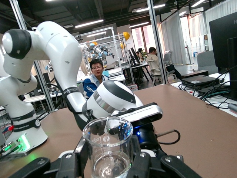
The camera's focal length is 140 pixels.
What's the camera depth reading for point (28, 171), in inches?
3.8
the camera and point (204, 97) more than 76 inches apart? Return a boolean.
false
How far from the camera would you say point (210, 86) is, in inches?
38.5
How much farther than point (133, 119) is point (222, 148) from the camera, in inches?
5.8
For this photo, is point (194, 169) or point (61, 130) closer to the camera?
point (194, 169)
